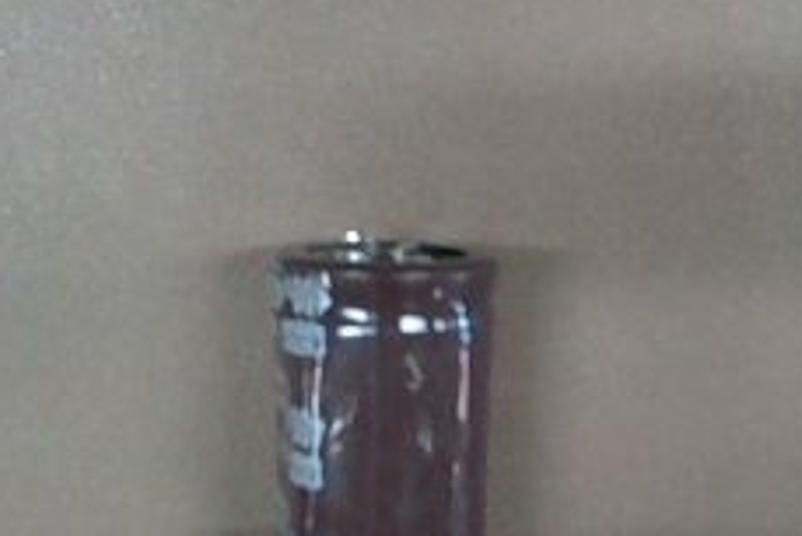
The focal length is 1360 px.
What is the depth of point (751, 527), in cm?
19.7
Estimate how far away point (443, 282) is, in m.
0.17
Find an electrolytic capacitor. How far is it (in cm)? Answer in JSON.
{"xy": [386, 492], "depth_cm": 16.6}
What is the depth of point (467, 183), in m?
0.19
